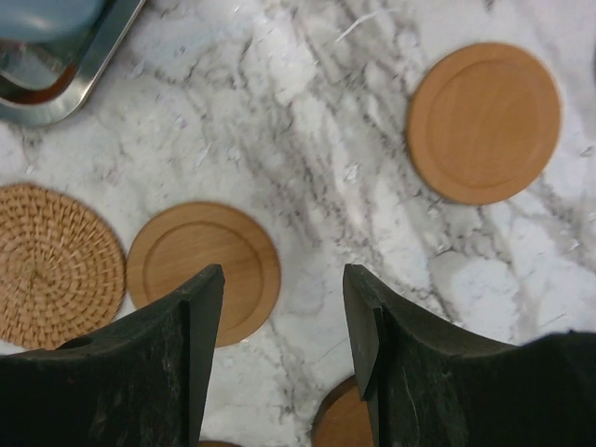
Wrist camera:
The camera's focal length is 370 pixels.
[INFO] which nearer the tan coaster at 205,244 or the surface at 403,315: The surface at 403,315.
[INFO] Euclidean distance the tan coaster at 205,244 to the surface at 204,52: 10.5 centimeters.
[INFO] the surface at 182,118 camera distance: 20.2 centimeters.
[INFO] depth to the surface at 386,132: 21.0 centimeters.
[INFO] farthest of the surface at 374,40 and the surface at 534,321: The surface at 534,321.
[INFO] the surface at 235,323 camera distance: 22.3 centimeters.
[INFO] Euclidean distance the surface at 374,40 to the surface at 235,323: 18.2 centimeters.
